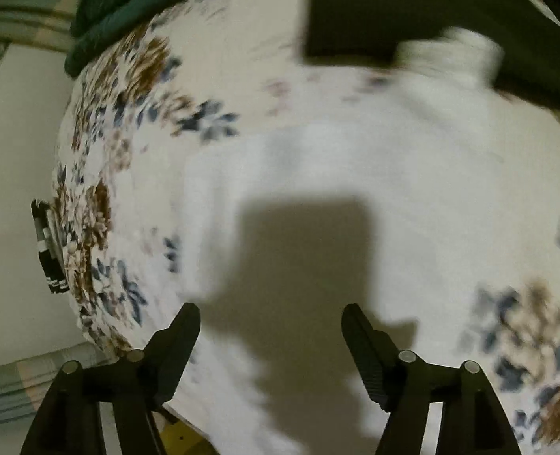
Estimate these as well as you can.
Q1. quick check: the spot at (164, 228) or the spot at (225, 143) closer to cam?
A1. The spot at (225, 143).

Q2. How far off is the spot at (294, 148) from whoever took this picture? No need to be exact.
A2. 153 millimetres.

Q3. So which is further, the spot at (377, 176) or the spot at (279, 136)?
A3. The spot at (279, 136).

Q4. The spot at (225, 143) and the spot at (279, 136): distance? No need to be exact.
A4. 48 millimetres.

